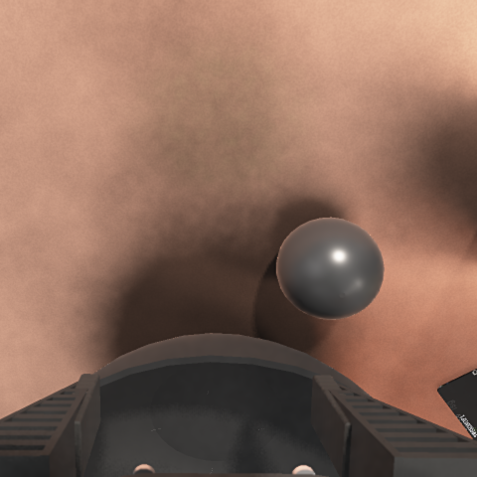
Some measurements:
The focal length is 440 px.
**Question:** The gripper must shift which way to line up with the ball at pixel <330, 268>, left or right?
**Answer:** Right.

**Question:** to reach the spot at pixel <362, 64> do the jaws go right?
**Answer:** Yes.

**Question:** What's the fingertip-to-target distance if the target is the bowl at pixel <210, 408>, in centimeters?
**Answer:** About 9.9 cm.

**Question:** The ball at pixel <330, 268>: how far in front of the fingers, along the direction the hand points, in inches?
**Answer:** Estimated 0.7 in.

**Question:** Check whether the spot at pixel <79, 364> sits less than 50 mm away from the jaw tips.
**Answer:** No.

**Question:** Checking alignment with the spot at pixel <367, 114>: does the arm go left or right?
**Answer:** The answer is right.

